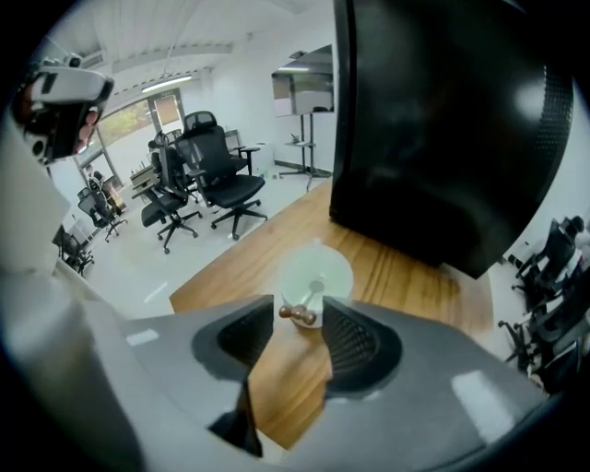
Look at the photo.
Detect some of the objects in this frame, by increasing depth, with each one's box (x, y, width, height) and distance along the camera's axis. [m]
- black office chair: [183, 112, 65, 59]; 0.834 m
- black office chair: [183, 112, 84, 129]; 1.287 m

